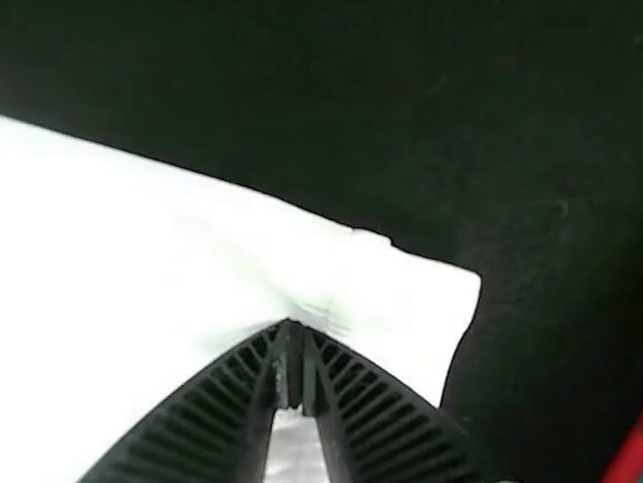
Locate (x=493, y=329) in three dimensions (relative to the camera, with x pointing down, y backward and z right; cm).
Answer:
(1.9, -12.2, 3.7)

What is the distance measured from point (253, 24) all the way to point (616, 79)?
0.226 feet

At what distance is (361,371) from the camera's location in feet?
0.351

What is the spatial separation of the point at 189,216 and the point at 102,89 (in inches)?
1.13

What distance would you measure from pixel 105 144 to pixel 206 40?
0.028 metres

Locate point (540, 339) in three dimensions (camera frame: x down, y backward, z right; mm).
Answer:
(21, -123, 47)

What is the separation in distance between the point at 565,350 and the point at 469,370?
2.1 centimetres

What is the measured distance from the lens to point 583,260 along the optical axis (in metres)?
0.118

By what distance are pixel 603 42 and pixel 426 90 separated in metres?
0.034

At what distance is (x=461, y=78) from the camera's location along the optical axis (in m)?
0.108

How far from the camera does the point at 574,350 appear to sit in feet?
0.404

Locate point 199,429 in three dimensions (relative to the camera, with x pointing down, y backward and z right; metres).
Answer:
(0.031, -0.094, -0.020)

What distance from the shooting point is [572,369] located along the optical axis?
124 millimetres

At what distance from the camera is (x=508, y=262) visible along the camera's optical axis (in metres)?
0.118

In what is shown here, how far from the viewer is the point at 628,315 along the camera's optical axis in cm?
12.1

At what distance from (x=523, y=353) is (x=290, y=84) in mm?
75

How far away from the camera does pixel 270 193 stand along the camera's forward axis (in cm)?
11.4

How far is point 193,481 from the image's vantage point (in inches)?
3.35
